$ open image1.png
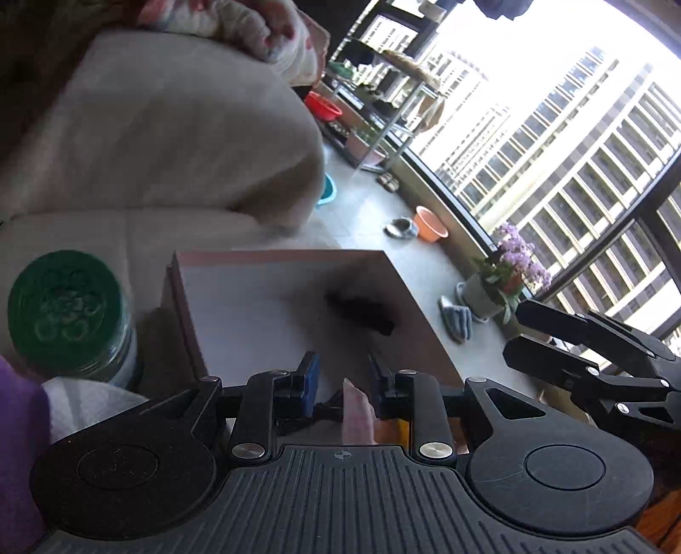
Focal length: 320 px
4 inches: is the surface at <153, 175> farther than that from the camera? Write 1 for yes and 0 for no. 1
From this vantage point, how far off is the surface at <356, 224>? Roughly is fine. About 63 inches
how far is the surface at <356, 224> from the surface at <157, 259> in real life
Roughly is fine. About 56 inches
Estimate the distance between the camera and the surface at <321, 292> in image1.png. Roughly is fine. About 12 inches
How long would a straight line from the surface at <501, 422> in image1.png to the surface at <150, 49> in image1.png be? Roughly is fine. About 14 inches
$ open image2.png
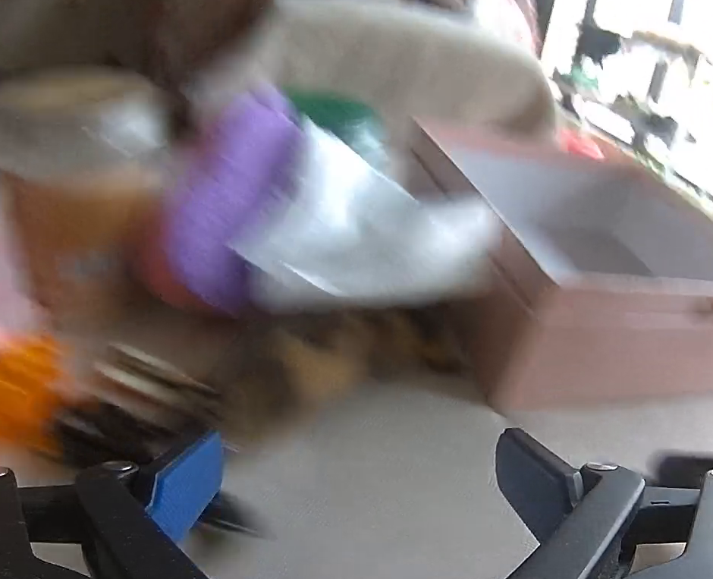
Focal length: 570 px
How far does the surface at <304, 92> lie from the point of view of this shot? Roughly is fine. About 12 inches
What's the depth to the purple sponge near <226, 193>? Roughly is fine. About 9 inches
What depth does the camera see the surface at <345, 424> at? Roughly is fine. About 9 inches
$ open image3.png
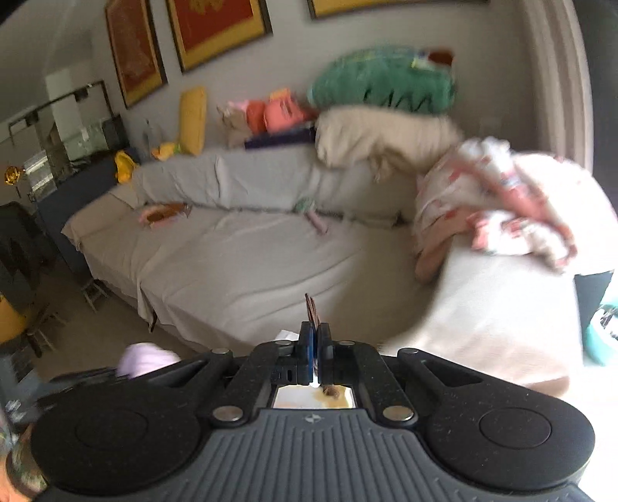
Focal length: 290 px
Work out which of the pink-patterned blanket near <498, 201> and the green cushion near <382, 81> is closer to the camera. The pink-patterned blanket
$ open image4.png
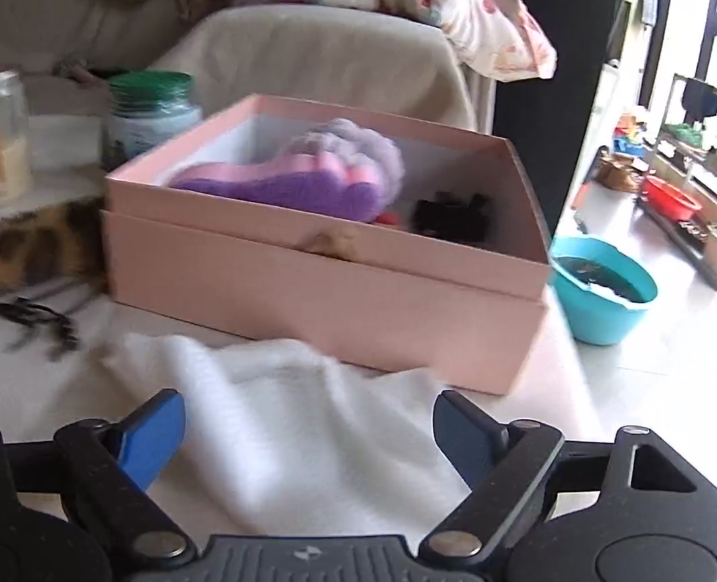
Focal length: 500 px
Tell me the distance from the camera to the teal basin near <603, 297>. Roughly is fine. About 43 inches
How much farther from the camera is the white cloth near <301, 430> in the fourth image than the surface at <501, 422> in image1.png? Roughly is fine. 5 inches
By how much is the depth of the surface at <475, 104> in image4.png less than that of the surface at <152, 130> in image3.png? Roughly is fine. 33 inches
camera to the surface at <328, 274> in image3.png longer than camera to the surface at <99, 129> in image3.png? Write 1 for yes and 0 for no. 0
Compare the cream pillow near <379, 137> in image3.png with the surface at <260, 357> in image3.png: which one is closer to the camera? The surface at <260, 357> in image3.png
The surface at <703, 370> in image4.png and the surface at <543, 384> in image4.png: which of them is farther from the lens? The surface at <703, 370> in image4.png
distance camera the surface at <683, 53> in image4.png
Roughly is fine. About 98 inches
